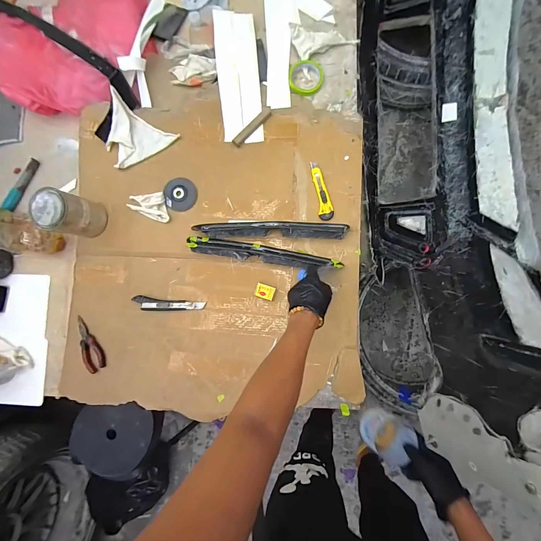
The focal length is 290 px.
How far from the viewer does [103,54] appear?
31.98 inches

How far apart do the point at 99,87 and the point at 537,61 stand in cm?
178.0

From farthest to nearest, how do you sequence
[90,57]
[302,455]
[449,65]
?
[449,65]
[90,57]
[302,455]

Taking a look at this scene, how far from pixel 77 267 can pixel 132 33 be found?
671mm

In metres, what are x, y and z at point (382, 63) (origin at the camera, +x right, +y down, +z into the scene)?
(0.438, -0.802, 1.090)

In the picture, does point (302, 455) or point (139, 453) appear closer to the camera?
point (302, 455)

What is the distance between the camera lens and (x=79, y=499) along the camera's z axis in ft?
4.099

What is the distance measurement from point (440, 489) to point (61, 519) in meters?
1.515

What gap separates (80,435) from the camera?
3.048 feet

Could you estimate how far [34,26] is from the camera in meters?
0.894

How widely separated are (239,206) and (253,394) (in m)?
0.545

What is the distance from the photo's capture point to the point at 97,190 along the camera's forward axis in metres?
0.815

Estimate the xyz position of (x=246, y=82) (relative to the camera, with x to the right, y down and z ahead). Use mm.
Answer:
(-63, -528, 813)

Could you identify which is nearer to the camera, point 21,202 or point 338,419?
point 21,202

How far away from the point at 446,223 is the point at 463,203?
0.313 ft

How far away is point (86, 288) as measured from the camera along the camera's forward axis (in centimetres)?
84.8

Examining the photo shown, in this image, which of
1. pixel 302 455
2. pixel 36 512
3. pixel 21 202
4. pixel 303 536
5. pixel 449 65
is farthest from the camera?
pixel 36 512

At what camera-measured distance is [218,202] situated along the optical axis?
2.652 ft

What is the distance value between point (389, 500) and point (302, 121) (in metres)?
1.054

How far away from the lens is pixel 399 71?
1095 mm

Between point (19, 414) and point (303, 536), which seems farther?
point (19, 414)

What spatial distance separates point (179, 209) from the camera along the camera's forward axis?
815mm

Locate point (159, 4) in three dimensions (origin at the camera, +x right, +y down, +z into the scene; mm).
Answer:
(-319, -776, 865)
